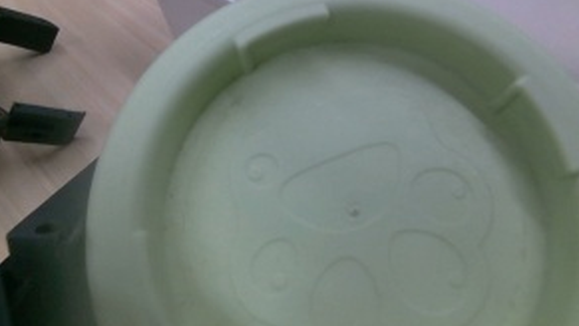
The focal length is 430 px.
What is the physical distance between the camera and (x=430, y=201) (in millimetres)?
66

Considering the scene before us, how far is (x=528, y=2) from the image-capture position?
0.263 m

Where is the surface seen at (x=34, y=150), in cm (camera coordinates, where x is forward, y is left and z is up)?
(27.7, 16.1, 0.9)

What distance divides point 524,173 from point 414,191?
0.060 ft

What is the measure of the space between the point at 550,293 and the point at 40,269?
0.246ft

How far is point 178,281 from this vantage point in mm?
64

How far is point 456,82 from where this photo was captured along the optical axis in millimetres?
71

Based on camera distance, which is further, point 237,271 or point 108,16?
point 108,16

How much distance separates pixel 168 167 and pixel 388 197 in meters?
0.034

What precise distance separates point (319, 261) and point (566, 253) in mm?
36

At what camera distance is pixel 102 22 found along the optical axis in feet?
1.111

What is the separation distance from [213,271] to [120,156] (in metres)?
0.022

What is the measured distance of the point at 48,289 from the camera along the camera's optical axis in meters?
0.067

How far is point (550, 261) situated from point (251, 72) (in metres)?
0.055

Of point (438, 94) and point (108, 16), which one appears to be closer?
point (438, 94)

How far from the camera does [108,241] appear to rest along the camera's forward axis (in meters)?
0.062

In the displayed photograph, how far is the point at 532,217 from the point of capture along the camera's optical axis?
2.61 inches

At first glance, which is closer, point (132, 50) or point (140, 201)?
point (140, 201)

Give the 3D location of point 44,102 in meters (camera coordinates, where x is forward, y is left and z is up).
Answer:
(0.299, 0.169, 0.042)

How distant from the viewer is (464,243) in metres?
0.065

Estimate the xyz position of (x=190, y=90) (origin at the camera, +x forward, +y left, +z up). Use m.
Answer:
(0.068, 0.016, 0.012)
